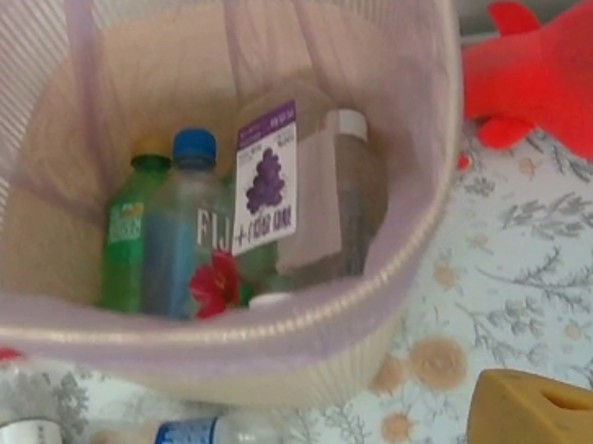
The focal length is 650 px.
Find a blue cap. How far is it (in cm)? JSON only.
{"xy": [193, 142], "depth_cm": 44.0}
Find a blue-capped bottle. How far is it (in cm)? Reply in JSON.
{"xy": [188, 273], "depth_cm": 38.1}
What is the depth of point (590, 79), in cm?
45.9
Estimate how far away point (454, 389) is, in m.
0.453
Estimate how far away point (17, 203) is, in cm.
37.6
